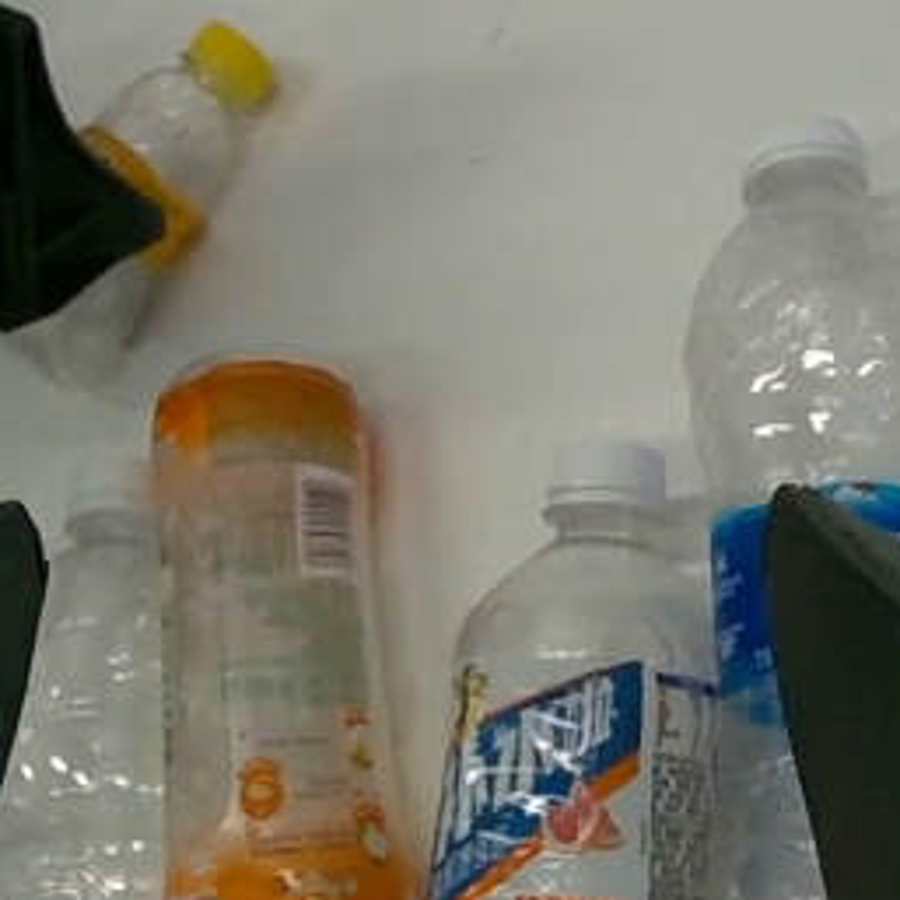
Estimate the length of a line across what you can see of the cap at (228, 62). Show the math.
Actual size: about 3.6 cm
Edge pixels: (198, 32), (265, 99)
Size in the image = sqrt((265 - 198)^2 + (99 - 32)^2) = 95 px
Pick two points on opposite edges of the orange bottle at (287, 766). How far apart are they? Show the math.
Actual size: about 5.8 cm
Edge pixels: (168, 770), (388, 763)
Size in the image = sqrt((388 - 168)^2 + (770 - 763)^2) = 220 px
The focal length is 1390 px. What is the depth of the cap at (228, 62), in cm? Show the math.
Depth = focal length * actual size / size in the image = 1390 * 3.6 / 95 = 52.7 cm
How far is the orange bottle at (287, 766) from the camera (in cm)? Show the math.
Depth = focal length * actual size / size in the image = 1390 * 5.8 / 220 = 36.6 cm
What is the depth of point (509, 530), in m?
0.405
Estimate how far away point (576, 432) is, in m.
0.406
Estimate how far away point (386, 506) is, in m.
0.433
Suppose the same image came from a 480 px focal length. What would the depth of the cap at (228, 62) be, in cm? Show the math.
Depth = focal length * actual size / size in the image = 480 * 3.6 / 95 = 18.2 cm
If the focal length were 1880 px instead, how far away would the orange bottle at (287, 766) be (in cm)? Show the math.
Depth = focal length * actual size / size in the image = 1880 * 5.8 / 220 = 49.6 cm
